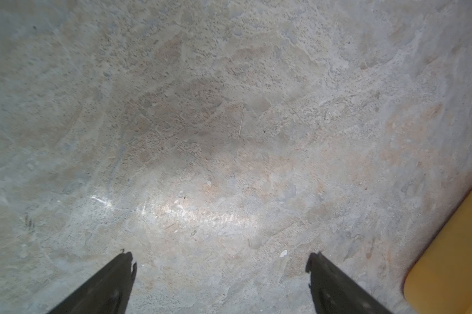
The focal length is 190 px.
Measured from the fingertips, the yellow box at [439, 293] is 341 mm away.
